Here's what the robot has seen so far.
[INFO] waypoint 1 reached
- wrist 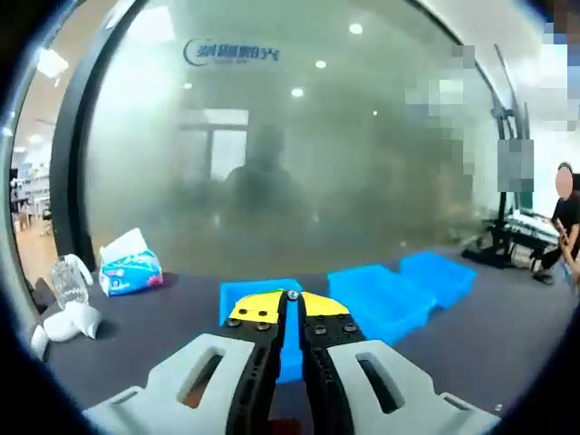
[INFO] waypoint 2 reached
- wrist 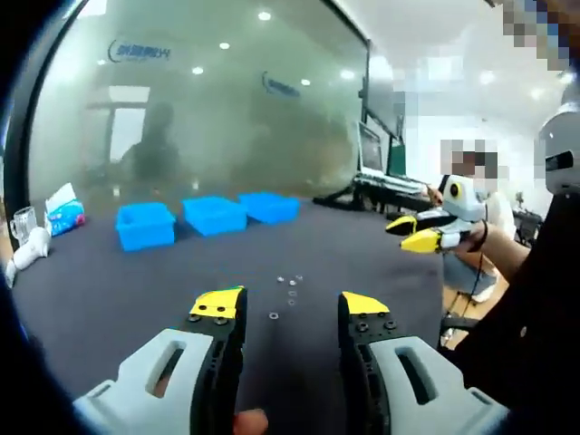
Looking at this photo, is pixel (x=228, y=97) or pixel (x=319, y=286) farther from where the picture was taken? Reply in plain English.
Farther: pixel (x=228, y=97)
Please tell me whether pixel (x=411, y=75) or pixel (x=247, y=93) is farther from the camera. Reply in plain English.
It's pixel (x=411, y=75).
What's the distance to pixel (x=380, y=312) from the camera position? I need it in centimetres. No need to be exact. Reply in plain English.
Pixel (x=380, y=312) sits about 8 centimetres away.
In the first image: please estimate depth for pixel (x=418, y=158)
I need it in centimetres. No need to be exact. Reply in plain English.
I'd estimate 52 centimetres.
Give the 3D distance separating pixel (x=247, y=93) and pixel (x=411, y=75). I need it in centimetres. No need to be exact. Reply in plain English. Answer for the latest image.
About 157 centimetres, straight-line.
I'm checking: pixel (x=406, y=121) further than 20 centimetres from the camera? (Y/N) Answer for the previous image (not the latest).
Y
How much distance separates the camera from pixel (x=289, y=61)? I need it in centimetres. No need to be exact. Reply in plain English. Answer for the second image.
It's roughly 72 centimetres from the lens.
